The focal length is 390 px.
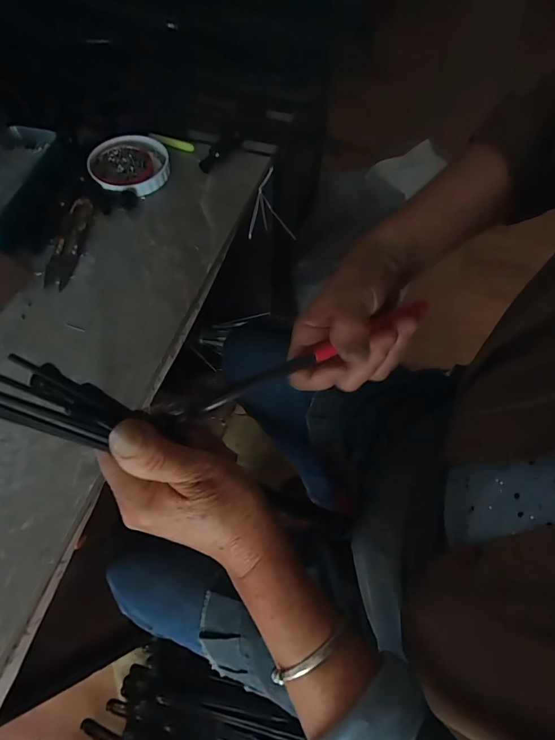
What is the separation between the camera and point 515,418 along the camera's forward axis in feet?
0.694

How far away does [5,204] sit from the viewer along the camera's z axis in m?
0.402

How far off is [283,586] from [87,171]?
463mm

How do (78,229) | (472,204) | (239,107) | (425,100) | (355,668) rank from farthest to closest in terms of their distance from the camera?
(425,100) → (239,107) → (78,229) → (472,204) → (355,668)

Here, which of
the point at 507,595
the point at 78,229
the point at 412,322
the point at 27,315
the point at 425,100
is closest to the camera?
the point at 507,595

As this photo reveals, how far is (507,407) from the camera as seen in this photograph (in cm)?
21.7

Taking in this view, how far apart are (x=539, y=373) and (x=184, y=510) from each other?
0.655 feet

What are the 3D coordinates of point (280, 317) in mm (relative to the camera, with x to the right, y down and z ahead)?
(9, -157, 1174)

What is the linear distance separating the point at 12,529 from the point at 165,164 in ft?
1.315

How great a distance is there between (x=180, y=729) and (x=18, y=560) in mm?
697

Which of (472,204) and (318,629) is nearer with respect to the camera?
(318,629)

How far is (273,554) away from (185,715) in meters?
0.763

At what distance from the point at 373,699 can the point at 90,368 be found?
31.1cm

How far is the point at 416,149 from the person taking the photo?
2.447 ft

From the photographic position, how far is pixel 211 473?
0.723 feet

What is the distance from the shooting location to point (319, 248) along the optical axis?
99.7 centimetres

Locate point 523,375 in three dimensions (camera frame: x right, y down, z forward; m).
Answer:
(0.133, 0.003, 0.213)

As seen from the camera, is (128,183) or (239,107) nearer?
(128,183)

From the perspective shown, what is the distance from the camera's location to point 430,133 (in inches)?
34.19

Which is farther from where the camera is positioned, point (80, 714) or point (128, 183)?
point (80, 714)

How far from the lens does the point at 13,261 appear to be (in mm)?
384

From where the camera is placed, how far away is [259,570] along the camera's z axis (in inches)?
8.91

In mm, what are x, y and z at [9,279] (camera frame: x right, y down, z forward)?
(-259, -88, 383)
